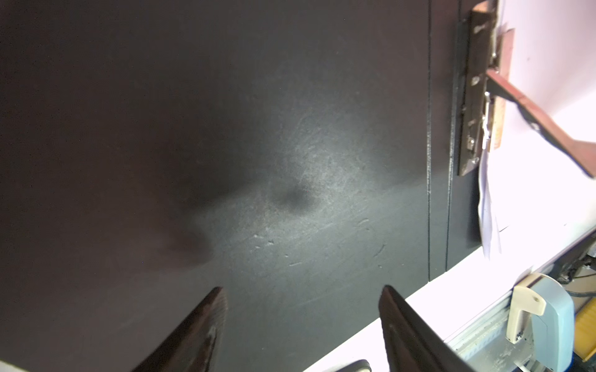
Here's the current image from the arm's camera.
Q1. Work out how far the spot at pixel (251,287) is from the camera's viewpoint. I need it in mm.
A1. Somewhere near 123 mm.

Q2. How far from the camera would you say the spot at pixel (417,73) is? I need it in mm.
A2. The depth is 109 mm.

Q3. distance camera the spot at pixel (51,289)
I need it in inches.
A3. The camera is 3 in from the spot at pixel (51,289).

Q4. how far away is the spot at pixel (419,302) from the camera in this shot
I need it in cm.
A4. 22 cm.

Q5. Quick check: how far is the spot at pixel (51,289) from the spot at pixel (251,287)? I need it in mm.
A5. About 84 mm, straight-line.

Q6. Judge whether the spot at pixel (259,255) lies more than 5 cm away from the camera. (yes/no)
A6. yes

